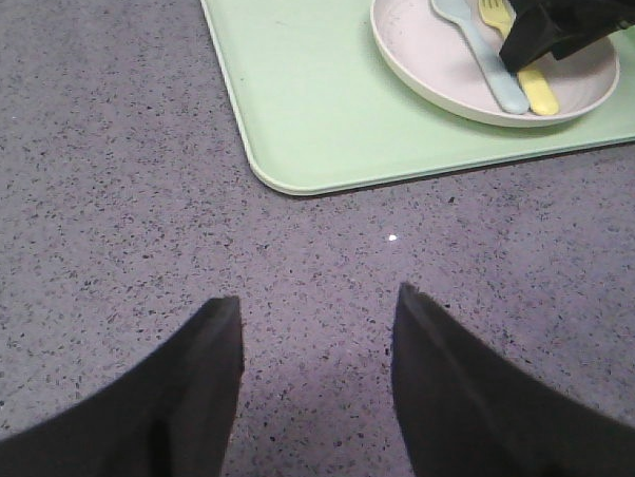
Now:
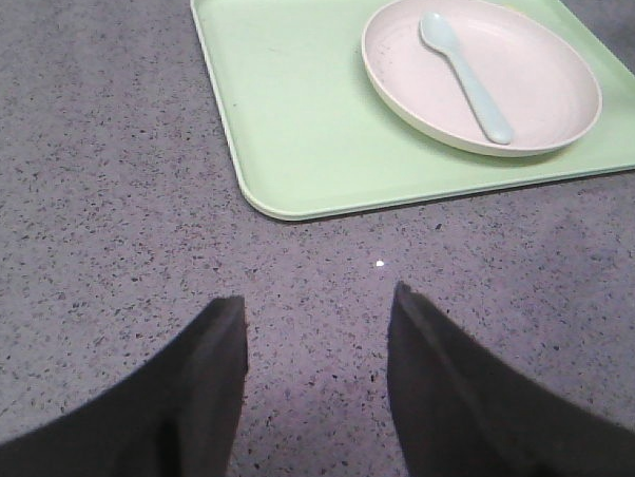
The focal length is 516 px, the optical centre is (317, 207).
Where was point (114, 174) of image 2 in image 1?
[122, 152]
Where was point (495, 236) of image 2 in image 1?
[510, 209]
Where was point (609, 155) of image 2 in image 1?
[626, 124]
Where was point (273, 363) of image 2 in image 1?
[287, 338]
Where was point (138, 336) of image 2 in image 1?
[151, 312]
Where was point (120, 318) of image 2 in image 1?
[132, 295]
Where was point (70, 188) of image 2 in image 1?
[78, 166]
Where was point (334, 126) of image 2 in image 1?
[344, 99]
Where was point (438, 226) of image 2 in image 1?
[451, 199]
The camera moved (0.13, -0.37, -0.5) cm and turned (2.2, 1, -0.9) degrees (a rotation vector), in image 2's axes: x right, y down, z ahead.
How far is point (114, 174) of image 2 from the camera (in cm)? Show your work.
Match in image 1: (122, 152)
Lens distortion: small
With the camera's turn undone = (122, 152) rotated by (-2.2, -1, 0.9) degrees = (113, 169)
Parallax in y = 169 − 174 = -5 px, too small to triangulate
Depth by eye ≈ 33.6 cm
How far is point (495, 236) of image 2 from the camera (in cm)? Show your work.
Match in image 1: (510, 209)
Lens distortion: small
With the camera's turn undone = (510, 209) rotated by (-2.2, -1, 0.9) degrees = (500, 232)
Parallax in x = 500 − 495 = 5 px, too small to triangulate
Depth by eye ≈ 34.9 cm
